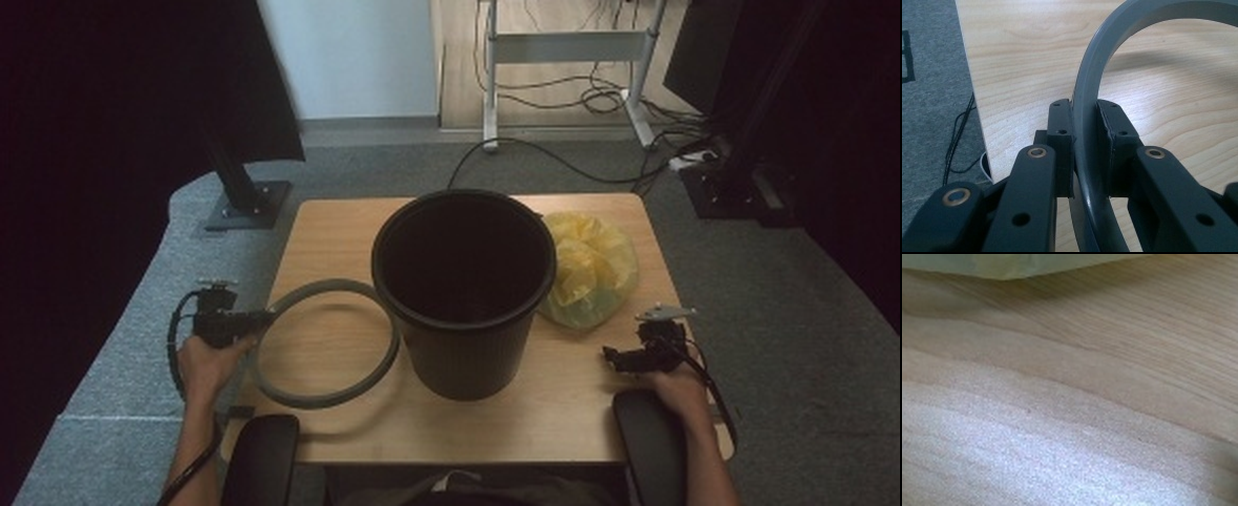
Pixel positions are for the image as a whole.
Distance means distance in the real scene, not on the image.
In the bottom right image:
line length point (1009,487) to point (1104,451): 0.028 m
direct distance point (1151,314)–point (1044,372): 0.042 m
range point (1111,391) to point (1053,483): 0.033 m
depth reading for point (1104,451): 0.106 m
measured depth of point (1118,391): 0.115 m
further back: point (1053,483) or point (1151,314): Point (1151,314)
